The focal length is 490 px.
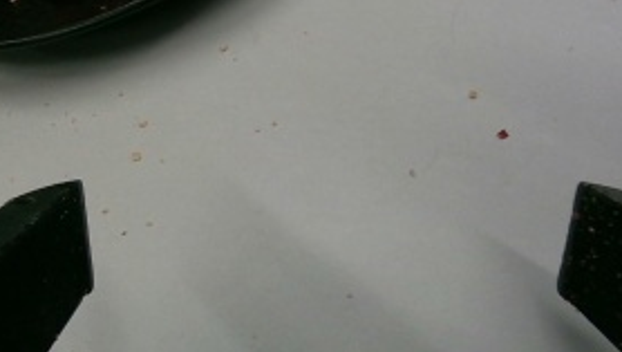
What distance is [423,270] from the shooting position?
0.384 feet

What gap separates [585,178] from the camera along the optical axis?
123mm

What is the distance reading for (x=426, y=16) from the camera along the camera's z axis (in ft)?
0.53

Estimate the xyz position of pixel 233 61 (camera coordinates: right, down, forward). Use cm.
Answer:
(-2.7, -4.0, 16.6)

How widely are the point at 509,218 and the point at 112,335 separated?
10.1 cm

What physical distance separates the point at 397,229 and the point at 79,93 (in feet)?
0.41

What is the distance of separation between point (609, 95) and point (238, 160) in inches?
4.07

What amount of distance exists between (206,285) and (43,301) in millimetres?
54

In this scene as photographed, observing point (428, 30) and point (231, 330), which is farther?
point (428, 30)

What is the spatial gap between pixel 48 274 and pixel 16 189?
96 millimetres

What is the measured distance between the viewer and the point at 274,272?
0.401ft

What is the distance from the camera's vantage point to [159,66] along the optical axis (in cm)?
17.1

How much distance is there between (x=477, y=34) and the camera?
0.15 m

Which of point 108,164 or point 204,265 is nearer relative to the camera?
point 204,265

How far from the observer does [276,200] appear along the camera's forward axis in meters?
0.13

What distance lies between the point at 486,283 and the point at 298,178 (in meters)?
0.05

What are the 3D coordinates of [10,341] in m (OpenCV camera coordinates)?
(-0.041, 0.023, 0.064)

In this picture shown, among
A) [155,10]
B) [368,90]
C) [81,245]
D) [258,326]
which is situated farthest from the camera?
[155,10]

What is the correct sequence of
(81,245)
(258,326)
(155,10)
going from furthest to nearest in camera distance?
(155,10)
(258,326)
(81,245)

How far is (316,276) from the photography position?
12.0 centimetres

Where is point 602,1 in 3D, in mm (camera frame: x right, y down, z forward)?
(90, -54, 153)

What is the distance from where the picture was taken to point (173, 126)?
0.15m

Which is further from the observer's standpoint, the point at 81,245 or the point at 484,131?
the point at 484,131
